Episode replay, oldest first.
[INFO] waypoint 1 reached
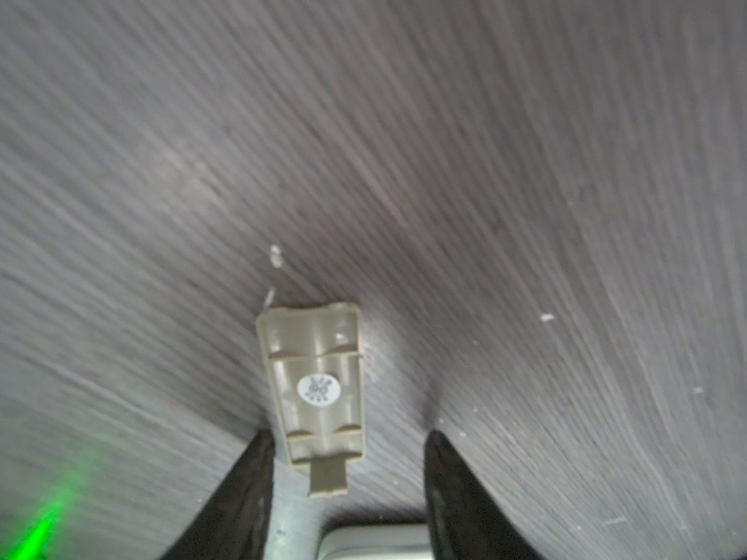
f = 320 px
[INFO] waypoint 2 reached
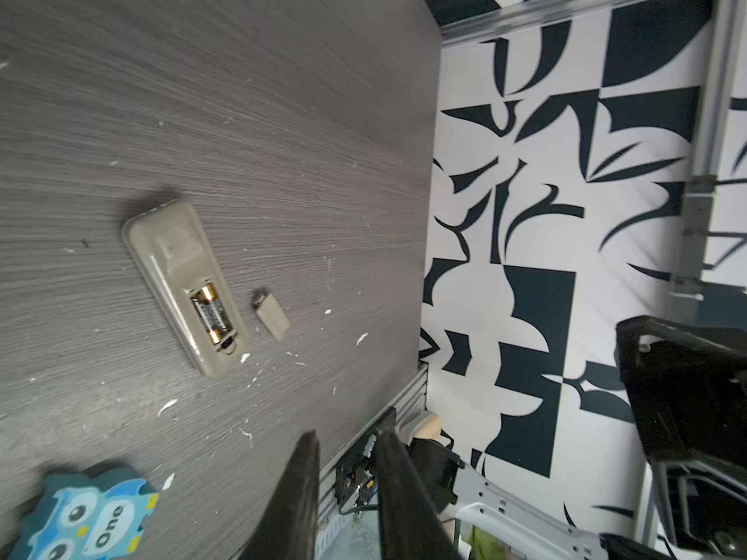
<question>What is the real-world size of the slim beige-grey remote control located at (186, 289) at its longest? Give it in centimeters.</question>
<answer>~13.0 centimeters.</answer>
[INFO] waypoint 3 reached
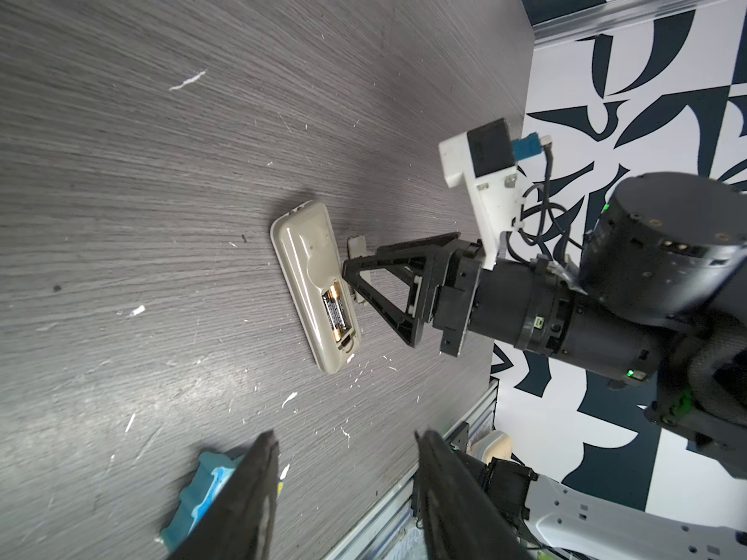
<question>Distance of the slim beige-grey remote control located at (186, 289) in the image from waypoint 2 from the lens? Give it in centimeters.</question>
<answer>~23.0 centimeters.</answer>
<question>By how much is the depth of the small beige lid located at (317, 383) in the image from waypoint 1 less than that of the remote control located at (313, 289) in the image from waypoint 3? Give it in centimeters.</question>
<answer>15.0 centimeters.</answer>
